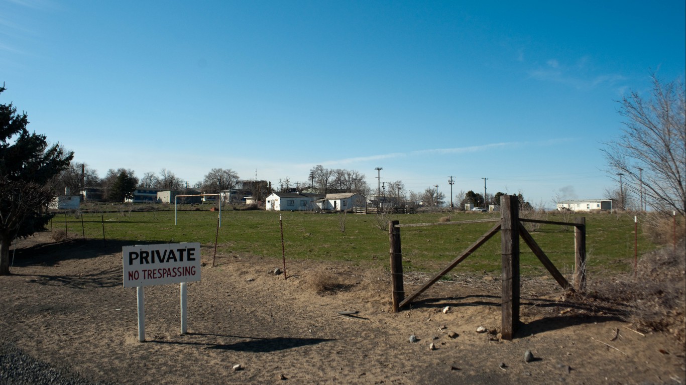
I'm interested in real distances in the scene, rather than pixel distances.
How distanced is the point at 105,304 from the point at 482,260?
10534 mm

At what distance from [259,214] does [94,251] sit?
39938 millimetres

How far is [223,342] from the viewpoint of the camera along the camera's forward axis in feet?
22.2

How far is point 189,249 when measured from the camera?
7430mm

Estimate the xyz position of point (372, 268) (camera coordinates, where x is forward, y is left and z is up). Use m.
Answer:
(10.91, -0.75, -1.95)

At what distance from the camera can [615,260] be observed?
12633mm

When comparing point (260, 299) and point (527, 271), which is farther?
point (527, 271)

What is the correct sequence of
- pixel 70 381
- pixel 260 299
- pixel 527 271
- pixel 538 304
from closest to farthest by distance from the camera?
pixel 70 381, pixel 538 304, pixel 260 299, pixel 527 271

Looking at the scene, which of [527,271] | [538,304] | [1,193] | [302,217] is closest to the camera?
[538,304]

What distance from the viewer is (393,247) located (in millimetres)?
7625

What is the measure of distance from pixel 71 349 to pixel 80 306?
3.20 metres

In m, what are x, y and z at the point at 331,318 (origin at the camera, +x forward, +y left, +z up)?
(7.78, 0.22, -2.31)

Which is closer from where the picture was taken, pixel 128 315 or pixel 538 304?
pixel 538 304

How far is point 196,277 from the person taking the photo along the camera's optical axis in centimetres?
746

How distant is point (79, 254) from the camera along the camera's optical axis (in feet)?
56.7

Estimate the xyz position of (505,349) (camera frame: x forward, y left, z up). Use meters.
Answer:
(5.56, -2.13, -2.05)

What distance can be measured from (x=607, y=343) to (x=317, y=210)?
68129 millimetres

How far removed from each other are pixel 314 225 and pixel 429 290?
2509cm

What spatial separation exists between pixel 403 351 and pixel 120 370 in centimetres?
383

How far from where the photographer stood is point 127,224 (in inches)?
1344

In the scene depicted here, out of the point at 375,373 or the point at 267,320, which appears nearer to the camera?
the point at 375,373

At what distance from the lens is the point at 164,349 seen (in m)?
6.45

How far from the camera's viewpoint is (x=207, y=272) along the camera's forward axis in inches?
487
